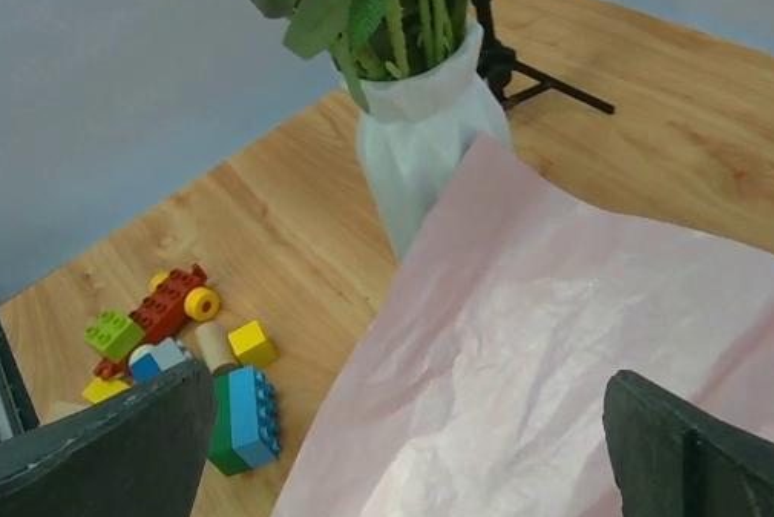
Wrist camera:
lateral offset of the leaf seen at column 319, row 17 from the gripper fingers (millimetres)?
Answer:
Left by 33 mm.
Distance from the jaw tips to the leaf seen at column 319, row 17 along the approach axis (millimetres)?
Answer:
131 mm.
